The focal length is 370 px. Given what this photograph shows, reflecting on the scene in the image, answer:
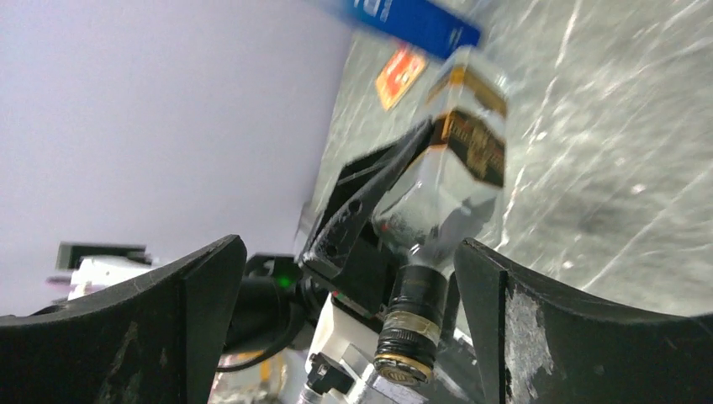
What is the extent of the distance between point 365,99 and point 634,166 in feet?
1.603

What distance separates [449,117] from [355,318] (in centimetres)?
14.2

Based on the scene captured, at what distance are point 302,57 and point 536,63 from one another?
0.503 m

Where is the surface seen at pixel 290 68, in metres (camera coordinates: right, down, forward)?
(-0.153, -0.277, 0.766)

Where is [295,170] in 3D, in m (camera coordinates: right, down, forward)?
(-0.154, -0.068, 0.835)

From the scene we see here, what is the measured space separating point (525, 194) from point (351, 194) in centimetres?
24.7

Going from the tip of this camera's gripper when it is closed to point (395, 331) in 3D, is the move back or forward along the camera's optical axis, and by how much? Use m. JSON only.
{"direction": "forward", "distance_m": 0.021}

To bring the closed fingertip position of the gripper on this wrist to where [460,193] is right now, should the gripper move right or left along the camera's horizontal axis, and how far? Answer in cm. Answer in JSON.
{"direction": "right", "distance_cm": 6.3}

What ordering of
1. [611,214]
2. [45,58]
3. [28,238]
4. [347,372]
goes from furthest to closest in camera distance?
[28,238], [45,58], [611,214], [347,372]

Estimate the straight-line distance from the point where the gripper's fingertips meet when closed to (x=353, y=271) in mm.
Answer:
87

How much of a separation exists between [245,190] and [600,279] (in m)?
0.664

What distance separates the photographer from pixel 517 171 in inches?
16.64

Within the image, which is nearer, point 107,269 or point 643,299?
point 643,299

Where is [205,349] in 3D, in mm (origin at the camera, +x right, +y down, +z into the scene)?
(-49, 47, 114)

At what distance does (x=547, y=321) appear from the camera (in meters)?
0.074

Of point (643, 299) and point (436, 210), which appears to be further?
point (643, 299)

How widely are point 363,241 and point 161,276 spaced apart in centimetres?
16.4

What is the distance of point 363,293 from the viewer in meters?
0.229

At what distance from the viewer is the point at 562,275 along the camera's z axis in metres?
0.366

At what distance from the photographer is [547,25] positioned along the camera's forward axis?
1.351 feet

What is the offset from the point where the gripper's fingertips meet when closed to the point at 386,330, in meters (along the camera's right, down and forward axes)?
(0.017, 0.043, 0.025)

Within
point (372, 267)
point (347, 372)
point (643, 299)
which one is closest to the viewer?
point (347, 372)

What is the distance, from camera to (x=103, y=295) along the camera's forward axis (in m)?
0.087

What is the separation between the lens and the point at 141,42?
626 millimetres

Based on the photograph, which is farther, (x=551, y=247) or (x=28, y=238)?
(x=28, y=238)

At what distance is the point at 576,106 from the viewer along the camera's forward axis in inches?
14.75

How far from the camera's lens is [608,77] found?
1.155ft
